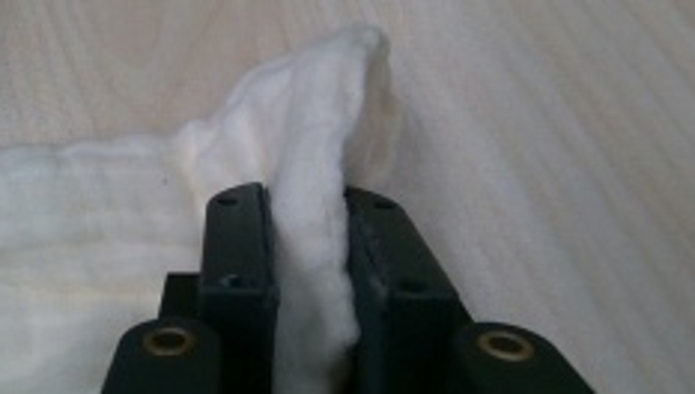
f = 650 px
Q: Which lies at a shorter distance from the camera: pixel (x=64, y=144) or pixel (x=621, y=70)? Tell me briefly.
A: For pixel (x=64, y=144) versus pixel (x=621, y=70), closer to the camera is pixel (x=64, y=144).
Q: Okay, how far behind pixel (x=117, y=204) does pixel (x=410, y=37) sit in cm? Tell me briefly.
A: The additional distance from the camera to pixel (x=410, y=37), beyond pixel (x=117, y=204), is 4.0 centimetres.
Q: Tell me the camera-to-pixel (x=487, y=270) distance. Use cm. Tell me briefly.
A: From the viewpoint of this photo, pixel (x=487, y=270) is 12.5 centimetres away.
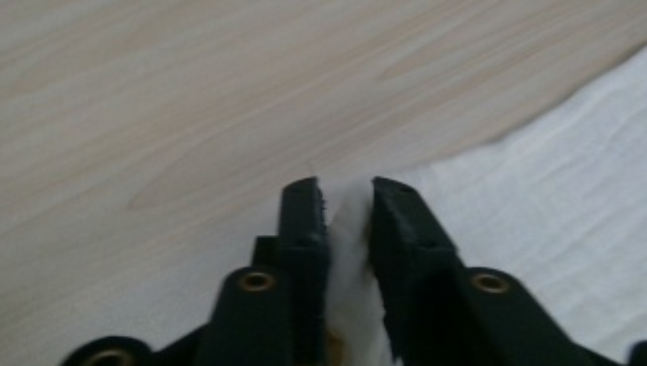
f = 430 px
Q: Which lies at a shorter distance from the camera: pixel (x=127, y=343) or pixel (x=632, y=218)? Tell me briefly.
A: For pixel (x=127, y=343) versus pixel (x=632, y=218), closer to the camera is pixel (x=127, y=343).
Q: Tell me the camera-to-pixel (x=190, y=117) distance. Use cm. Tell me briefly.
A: From the viewpoint of this photo, pixel (x=190, y=117) is 15.3 centimetres away.
